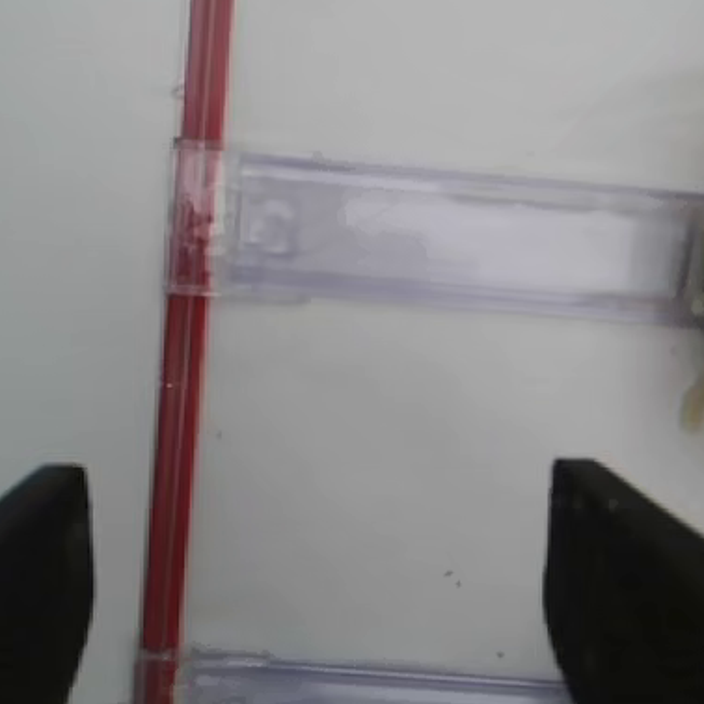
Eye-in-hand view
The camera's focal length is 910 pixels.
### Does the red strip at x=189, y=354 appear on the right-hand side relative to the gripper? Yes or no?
No

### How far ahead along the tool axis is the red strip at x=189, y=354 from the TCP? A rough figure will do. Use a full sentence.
In the gripper's forward direction, the gap from the tips to the red strip at x=189, y=354 measures 12 centimeters.

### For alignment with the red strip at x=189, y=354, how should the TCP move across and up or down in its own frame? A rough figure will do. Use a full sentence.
To center the red strip at x=189, y=354 on the tool axis, the gripper moves 3 centimeters left and 3 centimeters down.

